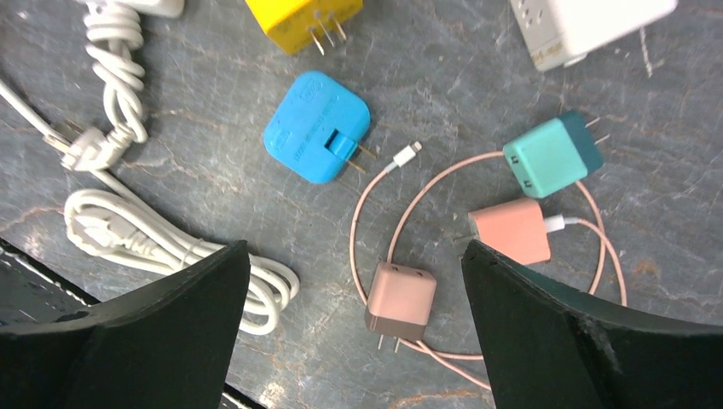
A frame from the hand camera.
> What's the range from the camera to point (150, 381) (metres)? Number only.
0.078
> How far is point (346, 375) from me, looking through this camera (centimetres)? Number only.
29.2
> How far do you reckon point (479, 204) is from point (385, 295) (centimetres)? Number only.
9.3
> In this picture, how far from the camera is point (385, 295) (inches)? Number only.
9.7
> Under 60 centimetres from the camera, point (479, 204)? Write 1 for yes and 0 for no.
1
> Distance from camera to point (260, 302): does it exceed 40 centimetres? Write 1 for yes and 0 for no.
0
